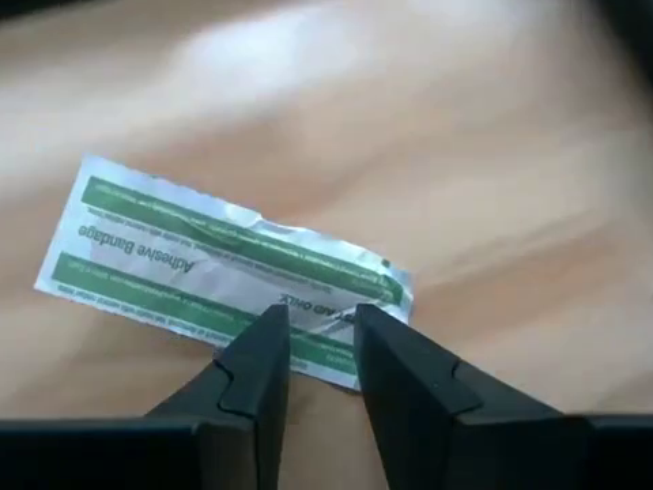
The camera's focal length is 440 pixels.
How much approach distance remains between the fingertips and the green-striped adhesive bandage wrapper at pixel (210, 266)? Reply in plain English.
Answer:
The along-axis distance from the fingertips to the green-striped adhesive bandage wrapper at pixel (210, 266) works out to 0.019 metres.
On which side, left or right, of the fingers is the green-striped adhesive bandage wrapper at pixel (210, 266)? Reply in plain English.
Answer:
With respect to the fingers, the green-striped adhesive bandage wrapper at pixel (210, 266) is located on the left.
